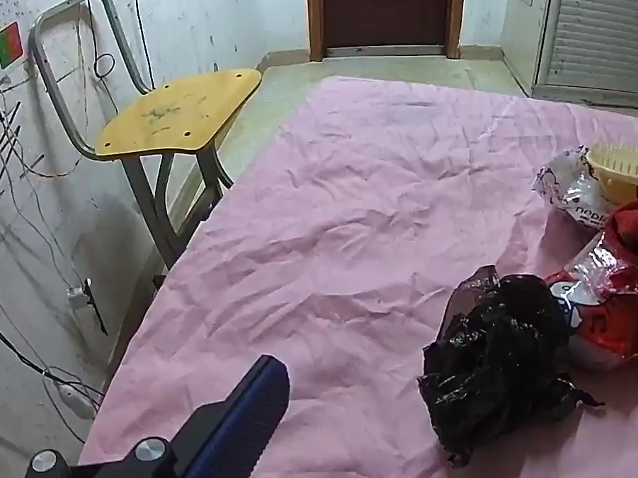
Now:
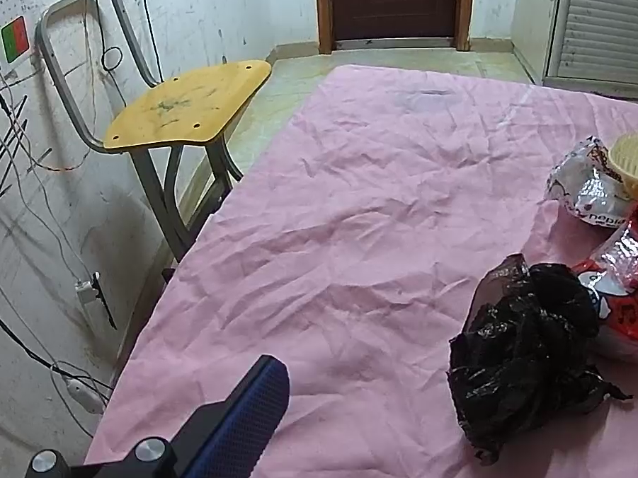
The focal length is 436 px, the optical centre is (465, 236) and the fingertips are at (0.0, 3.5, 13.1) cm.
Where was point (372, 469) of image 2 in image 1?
[351, 471]
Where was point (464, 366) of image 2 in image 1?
[435, 373]
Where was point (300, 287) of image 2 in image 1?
[284, 296]
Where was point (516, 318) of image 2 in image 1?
[487, 327]
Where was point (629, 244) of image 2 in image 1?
[601, 255]
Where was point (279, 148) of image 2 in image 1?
[265, 160]
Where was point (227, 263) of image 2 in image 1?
[214, 272]
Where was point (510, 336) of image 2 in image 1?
[480, 345]
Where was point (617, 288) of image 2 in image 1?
[588, 298]
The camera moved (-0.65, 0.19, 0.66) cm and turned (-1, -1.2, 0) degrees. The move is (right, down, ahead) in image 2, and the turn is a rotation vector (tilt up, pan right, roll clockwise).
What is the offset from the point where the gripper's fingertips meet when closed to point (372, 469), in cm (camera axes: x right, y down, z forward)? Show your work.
Same point in image 1: (351, 471)
Lens distortion: too large to triangulate
Depth by eye ≈ 13.7 cm
Right of the camera ≈ -3.3 cm
Down from the camera ≈ 8.3 cm
From the fingertips = (right, down, depth) - fingertips = (-3.3, 8.3, 13.7) - (0.0, 3.5, 13.1) = (-3.3, 4.8, 0.6) cm
Between the fingers? no
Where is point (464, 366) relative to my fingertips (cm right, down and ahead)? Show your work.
Same point in image 1: (435, 373)
Lens distortion: small
With the camera's turn undone = (435, 373) rotated by (1, 1.2, 0) degrees = (444, 365)
Parallax in x = 444 - 464 = -20 px
Pixels from centre = 444 - 465 = -21 px
Depth = (focal length * move right - pixels from centre * move ahead) / parallax = (436 * (-0.65) - (-21) * 0.66) / (-20) = (-283.4 - (-13.86)) / (-20) = -269.54 / (-20) = 13.5 cm
Right of the camera = (x - centre x) * depth / focal length = (464 - 465) * 13.5 / 436 = 0.0 cm
Down from the camera = (y - centre y) * depth / focal length = (366 - 236) * 13.5 / 436 = 4.0 cm
From the fingertips = (right, down, depth) - fingertips = (0.0, 4.0, 13.5) - (0.0, 3.5, 13.1) = (0.0, 0.5, 0.4) cm
Between the fingers? yes
